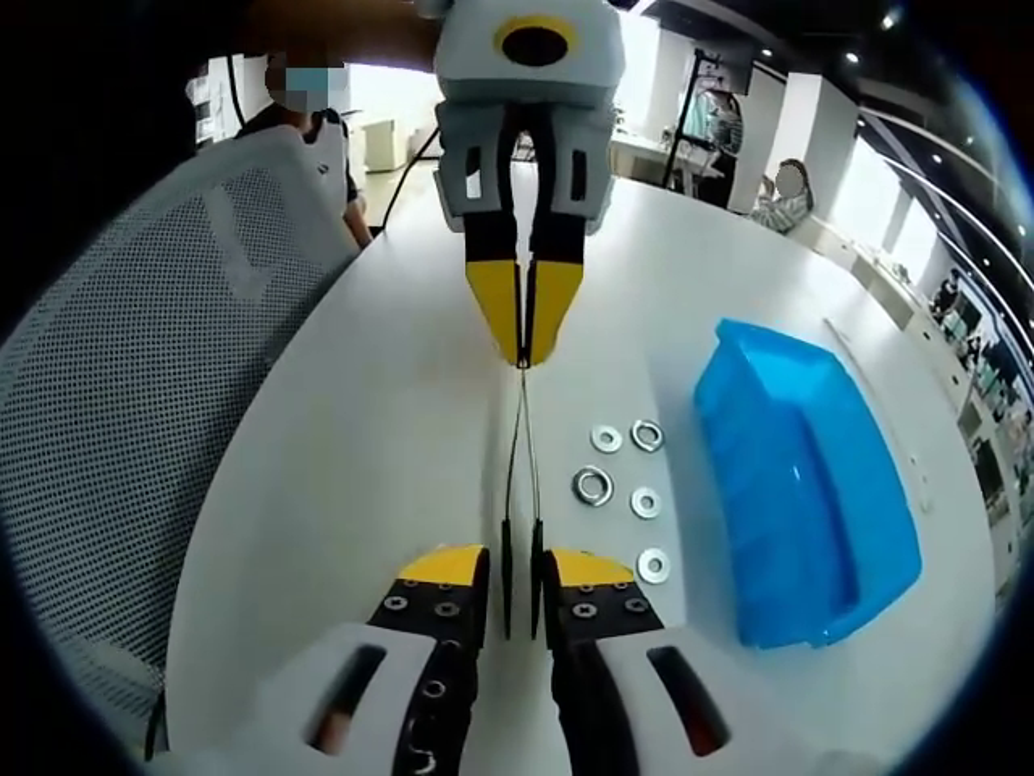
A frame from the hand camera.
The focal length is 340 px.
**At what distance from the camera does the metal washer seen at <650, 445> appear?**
165 mm

